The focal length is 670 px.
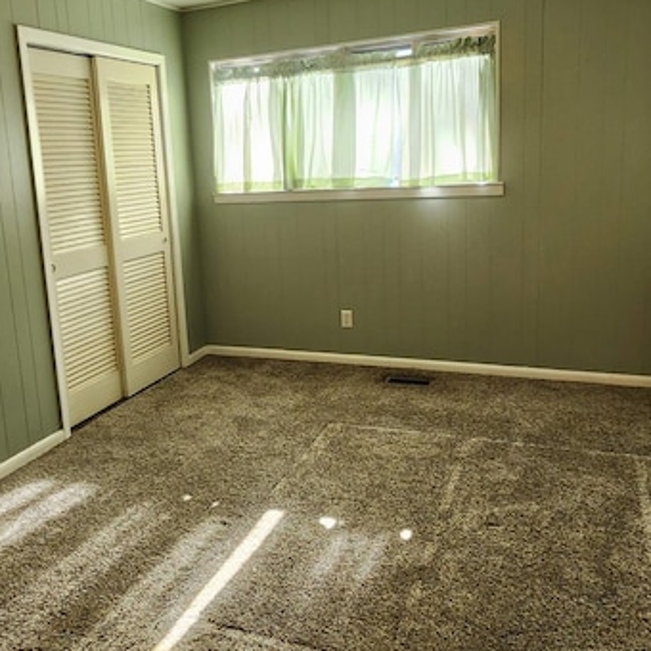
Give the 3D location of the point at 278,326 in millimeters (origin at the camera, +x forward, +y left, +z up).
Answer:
(4872, 356, 4)

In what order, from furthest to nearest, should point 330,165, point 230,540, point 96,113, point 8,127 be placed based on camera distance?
point 330,165
point 96,113
point 8,127
point 230,540

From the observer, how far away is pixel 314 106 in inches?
172

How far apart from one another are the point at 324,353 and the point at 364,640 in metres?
2.82

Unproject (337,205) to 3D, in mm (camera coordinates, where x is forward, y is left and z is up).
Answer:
(4485, -70, 811)

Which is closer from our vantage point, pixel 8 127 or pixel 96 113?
pixel 8 127

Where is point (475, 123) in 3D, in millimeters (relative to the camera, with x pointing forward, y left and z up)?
(4084, -887, 1224)

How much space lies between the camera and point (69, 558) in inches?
98.2

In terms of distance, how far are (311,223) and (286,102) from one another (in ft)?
2.72

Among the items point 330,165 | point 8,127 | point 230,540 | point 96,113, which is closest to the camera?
point 230,540

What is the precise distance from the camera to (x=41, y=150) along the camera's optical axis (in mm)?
3331

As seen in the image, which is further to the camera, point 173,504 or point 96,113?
point 96,113

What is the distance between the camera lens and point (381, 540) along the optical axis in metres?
2.61

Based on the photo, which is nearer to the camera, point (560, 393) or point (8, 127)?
point (8, 127)

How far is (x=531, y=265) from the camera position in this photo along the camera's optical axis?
4189 mm

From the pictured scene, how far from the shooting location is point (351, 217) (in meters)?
4.48

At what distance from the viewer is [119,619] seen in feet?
7.12

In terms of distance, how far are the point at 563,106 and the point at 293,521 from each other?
2.78 meters

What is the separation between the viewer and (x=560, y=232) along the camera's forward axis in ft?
13.4

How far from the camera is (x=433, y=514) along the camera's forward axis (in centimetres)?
279

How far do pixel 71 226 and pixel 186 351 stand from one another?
1426mm

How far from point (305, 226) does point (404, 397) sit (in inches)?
53.6

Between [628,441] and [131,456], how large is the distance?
2427 millimetres
